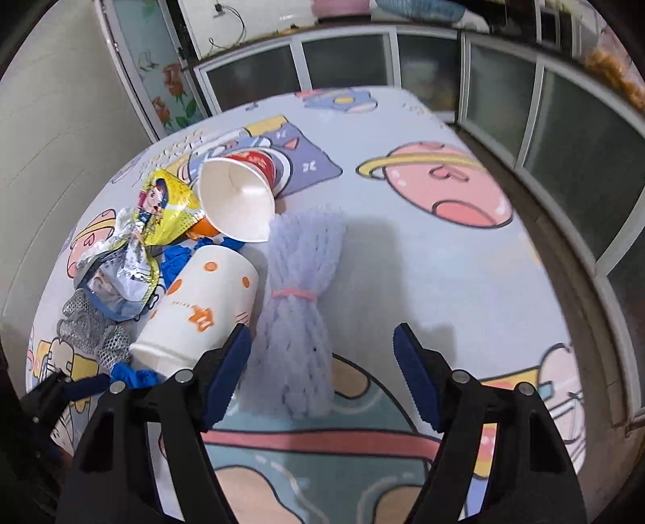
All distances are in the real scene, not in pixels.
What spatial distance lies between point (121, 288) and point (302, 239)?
0.197 metres

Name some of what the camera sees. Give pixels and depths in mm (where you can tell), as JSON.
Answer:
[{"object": "lilac foam net sleeve", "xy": [300, 306]}, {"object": "flower-patterned door", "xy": [161, 81], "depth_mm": 1373}]

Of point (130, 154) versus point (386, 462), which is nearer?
point (386, 462)

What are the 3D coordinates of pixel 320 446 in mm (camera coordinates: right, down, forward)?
(-1, 109, 118)

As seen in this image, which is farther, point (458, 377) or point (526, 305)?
point (526, 305)

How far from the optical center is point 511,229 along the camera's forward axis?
0.184m

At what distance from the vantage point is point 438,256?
18.2cm

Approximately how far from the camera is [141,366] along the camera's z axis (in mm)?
160

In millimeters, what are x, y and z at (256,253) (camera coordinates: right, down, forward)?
(-59, -9, 216)

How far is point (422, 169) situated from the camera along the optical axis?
0.250 meters

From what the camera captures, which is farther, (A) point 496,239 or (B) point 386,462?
(A) point 496,239

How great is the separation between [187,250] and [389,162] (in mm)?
234

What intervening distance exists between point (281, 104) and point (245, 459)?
0.571 m

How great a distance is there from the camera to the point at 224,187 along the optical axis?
7.57 inches

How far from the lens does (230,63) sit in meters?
0.849

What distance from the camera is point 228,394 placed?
0.081 m

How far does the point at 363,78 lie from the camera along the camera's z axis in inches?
39.33

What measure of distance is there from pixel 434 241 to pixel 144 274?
0.902 feet
